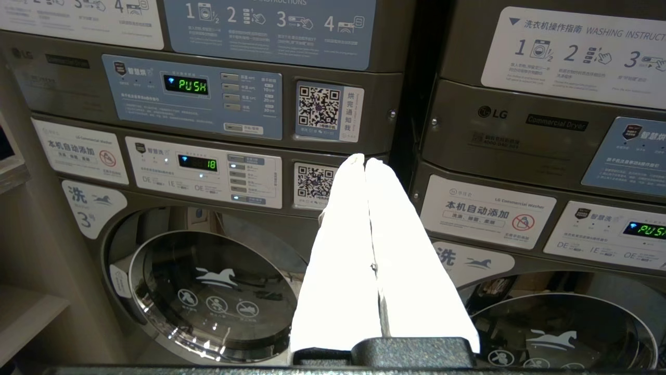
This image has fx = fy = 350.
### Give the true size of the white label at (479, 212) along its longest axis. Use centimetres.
Around 19.1cm, longest side.

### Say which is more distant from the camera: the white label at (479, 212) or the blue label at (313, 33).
Farther: the white label

